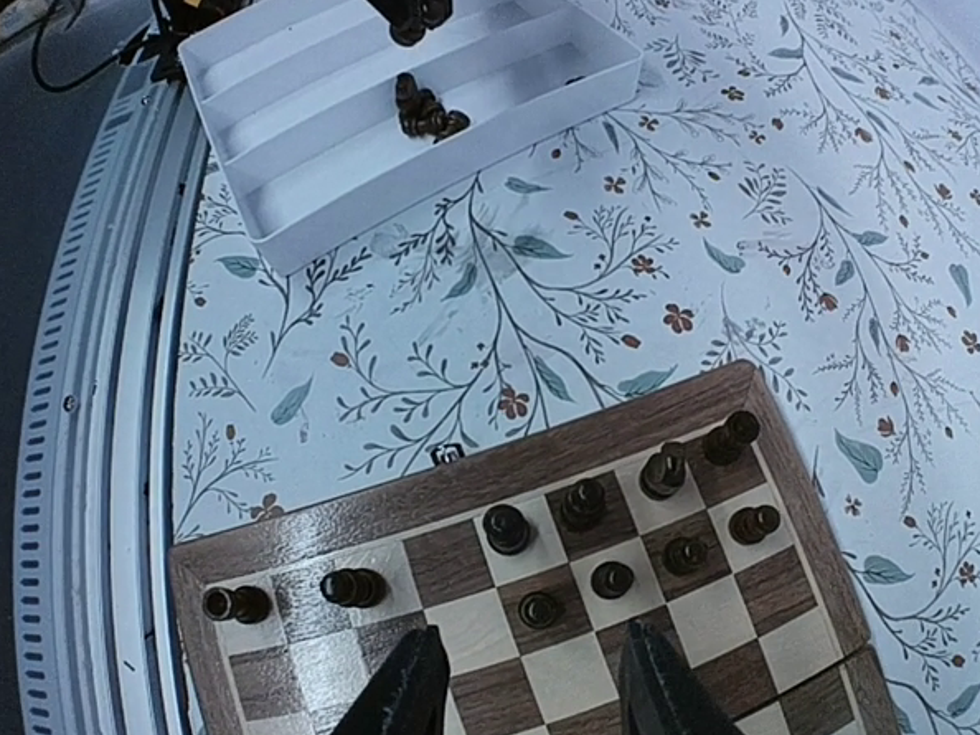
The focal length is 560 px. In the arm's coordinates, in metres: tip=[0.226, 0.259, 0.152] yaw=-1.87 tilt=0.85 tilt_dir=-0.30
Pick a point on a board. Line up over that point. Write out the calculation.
Board: pixel (767, 623)
Going straight down, the gripper lands at: (531, 623)
Error right in the picture ≈ 0.097 m
Error up in the picture ≈ -0.009 m
Picture right, in the arm's axes = (cos(yaw), sin(yaw)) = (cos(-1.87), sin(-1.87)) = (-0.295, -0.956)
Picture up, in the arm's axes = (-sin(yaw), cos(yaw)) = (0.956, -0.295)
Move = error right × picture right + error up × picture up = 0.097 × (-0.295, -0.956) + (-0.009) × (0.956, -0.295) = (-0.037, -0.090) m
Goal = tip + move = (0.226, 0.259) + (-0.037, -0.090) = (0.189, 0.169) m
Distance to move = √((-0.037)² + (-0.090)²) = 0.097 m
Already lined up (within 0.02 m)? 0.097 ≥ 0.02, so no
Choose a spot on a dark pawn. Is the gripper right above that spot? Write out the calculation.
Dark pawn: pixel (726, 441)
Going straight down, the gripper lands at: (531, 623)
Error right in the picture ≈ 0.078 m
Error up in the picture ≈ 0.065 m
Picture right, in the arm's axes = (cos(yaw), sin(yaw)) = (cos(-1.87), sin(-1.87)) = (-0.295, -0.956)
Picture up, in the arm's axes = (-sin(yaw), cos(yaw)) = (0.956, -0.295)
Move = error right × picture right + error up × picture up = 0.078 × (-0.295, -0.956) + 0.065 × (0.956, -0.295) = (0.039, -0.094) m
Goal = tip + move = (0.226, 0.259) + (0.039, -0.094) = (0.265, 0.165) m
Distance to move = √(0.039² + (-0.094)²) = 0.102 m
Lined up (within 0.02 m)? 0.102 ≥ 0.02, so no
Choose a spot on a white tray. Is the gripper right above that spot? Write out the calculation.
White tray: pixel (291, 78)
Going straight down, the gripper lands at: (531, 623)
Error right in the picture ≈ -0.165 m
Error up in the picture ≈ 0.342 m
Picture right, in the arm's axes = (cos(yaw), sin(yaw)) = (cos(-1.87), sin(-1.87)) = (-0.295, -0.956)
Picture up, in the arm's axes = (-sin(yaw), cos(yaw)) = (0.956, -0.295)
Move = error right × picture right + error up × picture up = -0.165 × (-0.295, -0.956) + 0.342 × (0.956, -0.295) = (0.376, 0.057) m
Goal = tip + move = (0.226, 0.259) + (0.376, 0.057) = (0.602, 0.316) m
Distance to move = √(0.376² + 0.057²) = 0.380 m
Lined up (within 0.02 m)? 0.380 ≥ 0.02, so no
